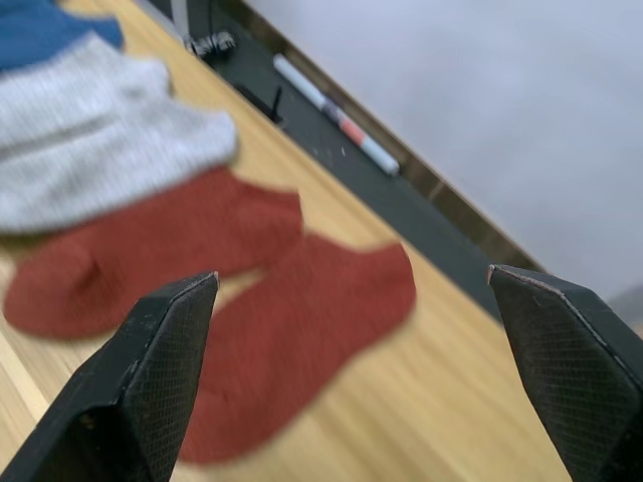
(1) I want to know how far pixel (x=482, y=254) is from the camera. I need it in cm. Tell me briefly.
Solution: 112.8 centimeters or so.
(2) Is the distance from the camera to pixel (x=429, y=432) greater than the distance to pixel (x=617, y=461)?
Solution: yep
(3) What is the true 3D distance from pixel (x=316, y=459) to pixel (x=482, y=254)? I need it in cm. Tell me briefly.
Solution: Estimated: 102.9 centimeters.
